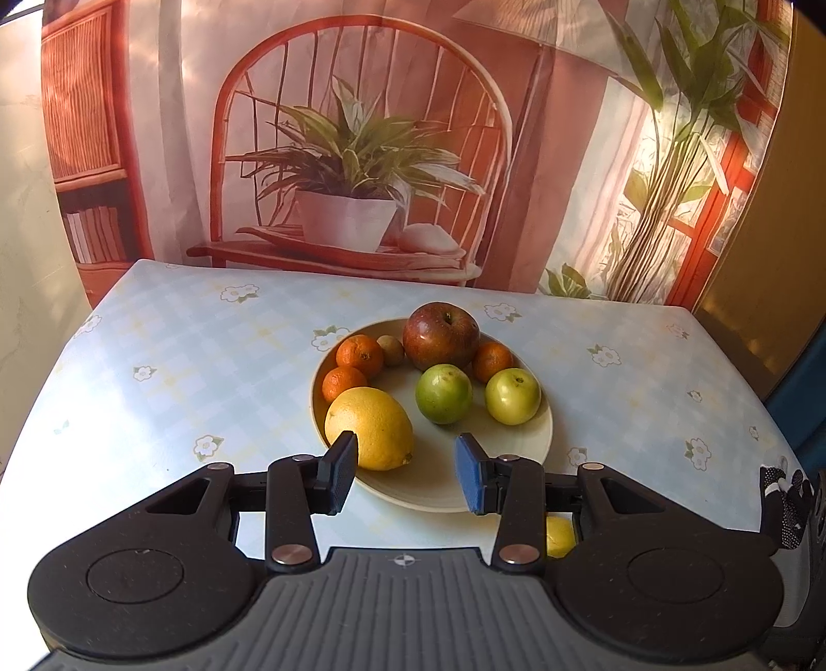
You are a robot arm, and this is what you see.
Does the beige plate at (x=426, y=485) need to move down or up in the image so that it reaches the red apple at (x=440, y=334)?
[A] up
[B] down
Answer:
A
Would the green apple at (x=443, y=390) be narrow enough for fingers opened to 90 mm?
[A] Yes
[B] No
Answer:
A
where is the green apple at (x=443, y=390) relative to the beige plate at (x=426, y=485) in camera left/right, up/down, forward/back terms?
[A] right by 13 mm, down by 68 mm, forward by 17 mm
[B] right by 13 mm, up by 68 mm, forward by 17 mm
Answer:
B
